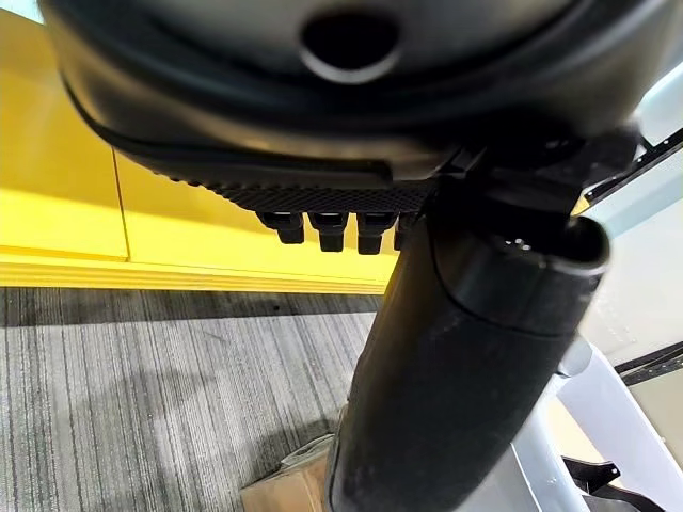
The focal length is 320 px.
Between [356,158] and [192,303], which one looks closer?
[356,158]

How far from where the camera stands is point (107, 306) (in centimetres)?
49.8

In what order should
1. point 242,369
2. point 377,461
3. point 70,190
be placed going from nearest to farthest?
point 377,461
point 70,190
point 242,369

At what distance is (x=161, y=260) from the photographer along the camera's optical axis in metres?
0.411

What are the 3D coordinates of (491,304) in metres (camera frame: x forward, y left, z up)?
(0.064, -0.027, -0.007)

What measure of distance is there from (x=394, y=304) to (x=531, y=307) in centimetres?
3.0

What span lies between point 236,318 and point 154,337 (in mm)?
142

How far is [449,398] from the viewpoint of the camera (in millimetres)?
75

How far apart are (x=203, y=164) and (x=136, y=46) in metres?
0.021

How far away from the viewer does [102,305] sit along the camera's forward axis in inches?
19.50

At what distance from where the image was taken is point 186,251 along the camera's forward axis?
0.437 meters

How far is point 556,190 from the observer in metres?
0.060

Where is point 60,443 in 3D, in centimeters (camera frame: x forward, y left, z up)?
(38.0, 35.2, -20.8)

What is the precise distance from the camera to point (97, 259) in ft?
1.212

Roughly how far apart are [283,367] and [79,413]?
303 millimetres

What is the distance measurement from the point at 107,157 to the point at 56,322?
23.9 centimetres

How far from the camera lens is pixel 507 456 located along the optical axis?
0.229 metres

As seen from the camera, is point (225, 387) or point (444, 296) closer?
point (444, 296)

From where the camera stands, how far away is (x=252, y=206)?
91mm

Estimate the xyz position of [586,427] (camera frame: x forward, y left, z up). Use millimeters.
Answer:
(503, -357, -247)

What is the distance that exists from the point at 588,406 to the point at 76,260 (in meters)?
0.722

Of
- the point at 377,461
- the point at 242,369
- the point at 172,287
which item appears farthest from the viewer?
the point at 242,369

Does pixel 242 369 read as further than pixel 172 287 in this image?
Yes
